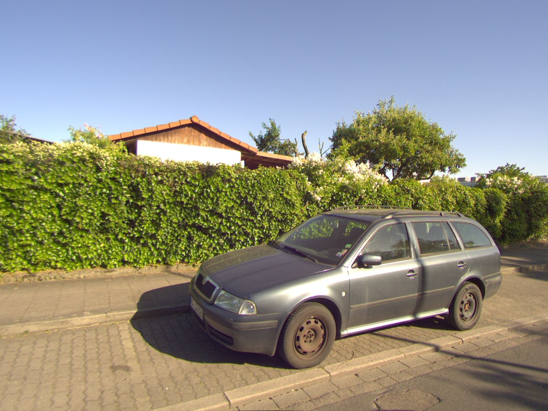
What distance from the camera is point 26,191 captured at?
511cm

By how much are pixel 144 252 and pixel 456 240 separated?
5.01 meters

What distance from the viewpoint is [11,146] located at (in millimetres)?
5092

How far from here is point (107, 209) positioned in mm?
5692

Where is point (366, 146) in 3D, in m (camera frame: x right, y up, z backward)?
(3.34, 2.04, -12.16)

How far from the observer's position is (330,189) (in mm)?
7761

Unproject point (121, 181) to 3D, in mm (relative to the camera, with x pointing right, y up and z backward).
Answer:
(-2621, 407, -5796)

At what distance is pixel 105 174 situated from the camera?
5.60 metres

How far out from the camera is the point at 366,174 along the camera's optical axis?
743 cm

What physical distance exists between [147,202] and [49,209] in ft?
4.78

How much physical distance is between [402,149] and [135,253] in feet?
30.6

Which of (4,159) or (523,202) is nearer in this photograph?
(4,159)

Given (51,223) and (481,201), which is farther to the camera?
(481,201)

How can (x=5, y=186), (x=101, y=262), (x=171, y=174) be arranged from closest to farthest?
(x=5, y=186) < (x=101, y=262) < (x=171, y=174)

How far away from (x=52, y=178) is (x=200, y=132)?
5760 millimetres

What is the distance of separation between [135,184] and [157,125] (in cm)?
448

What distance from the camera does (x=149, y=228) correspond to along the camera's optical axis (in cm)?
600

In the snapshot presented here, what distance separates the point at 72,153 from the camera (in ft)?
17.9

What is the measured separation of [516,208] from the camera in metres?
11.8

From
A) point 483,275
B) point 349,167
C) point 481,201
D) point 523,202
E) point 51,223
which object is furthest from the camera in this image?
point 523,202

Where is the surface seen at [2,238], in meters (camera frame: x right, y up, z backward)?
(-4.10, -0.48, -5.07)

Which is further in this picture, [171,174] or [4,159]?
[171,174]

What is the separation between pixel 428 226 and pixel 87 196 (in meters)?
5.23
